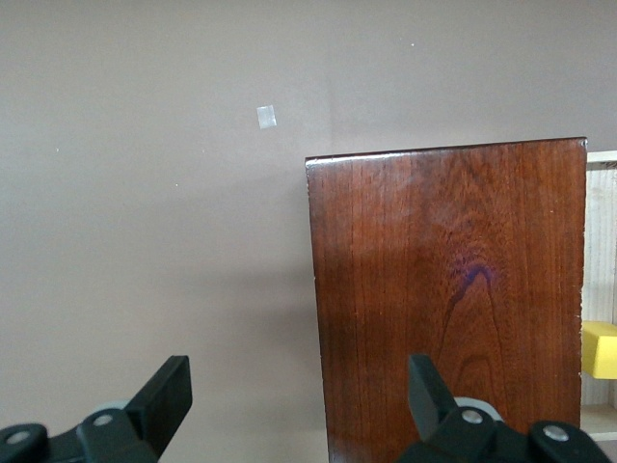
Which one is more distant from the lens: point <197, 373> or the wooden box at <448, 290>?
point <197, 373>

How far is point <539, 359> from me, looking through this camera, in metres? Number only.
0.362

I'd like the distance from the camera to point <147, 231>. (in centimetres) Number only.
56.4

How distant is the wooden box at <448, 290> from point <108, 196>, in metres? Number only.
0.493

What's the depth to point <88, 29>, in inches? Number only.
20.7

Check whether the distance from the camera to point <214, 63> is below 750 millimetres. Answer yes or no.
yes

